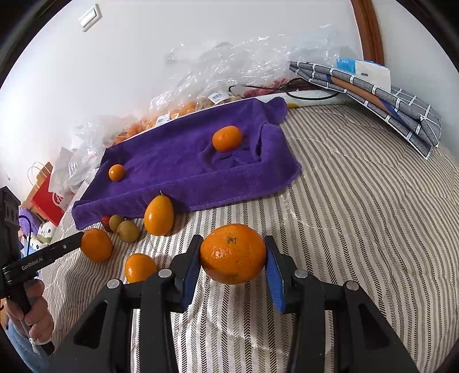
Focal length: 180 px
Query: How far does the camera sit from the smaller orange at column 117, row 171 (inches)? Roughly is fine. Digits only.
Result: 11
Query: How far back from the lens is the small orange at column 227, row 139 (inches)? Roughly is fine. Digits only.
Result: 9
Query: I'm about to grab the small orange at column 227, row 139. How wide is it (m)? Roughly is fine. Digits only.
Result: 0.04
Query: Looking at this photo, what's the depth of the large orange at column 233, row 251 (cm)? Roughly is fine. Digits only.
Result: 9
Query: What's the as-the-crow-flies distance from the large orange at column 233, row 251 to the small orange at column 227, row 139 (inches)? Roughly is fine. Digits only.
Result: 6
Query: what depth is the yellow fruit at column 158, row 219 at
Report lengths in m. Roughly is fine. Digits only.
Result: 0.16
